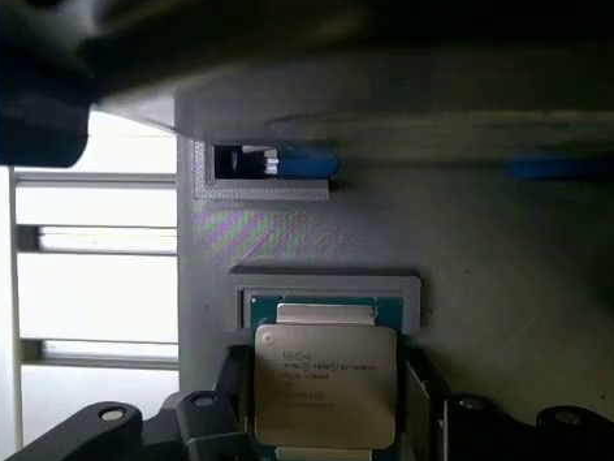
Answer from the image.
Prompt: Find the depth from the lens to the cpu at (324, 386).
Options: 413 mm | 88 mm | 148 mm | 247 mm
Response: 148 mm

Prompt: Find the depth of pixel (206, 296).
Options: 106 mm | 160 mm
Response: 160 mm

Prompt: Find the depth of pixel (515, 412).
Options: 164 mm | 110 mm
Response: 164 mm

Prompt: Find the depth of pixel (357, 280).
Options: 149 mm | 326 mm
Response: 149 mm

